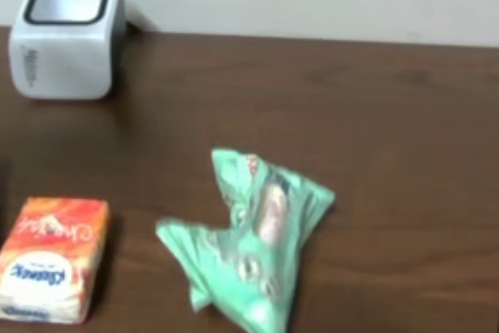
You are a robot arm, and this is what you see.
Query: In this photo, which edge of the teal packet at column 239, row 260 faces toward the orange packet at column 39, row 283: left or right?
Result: left
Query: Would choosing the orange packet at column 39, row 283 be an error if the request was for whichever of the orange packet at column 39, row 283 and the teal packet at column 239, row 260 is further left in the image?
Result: no
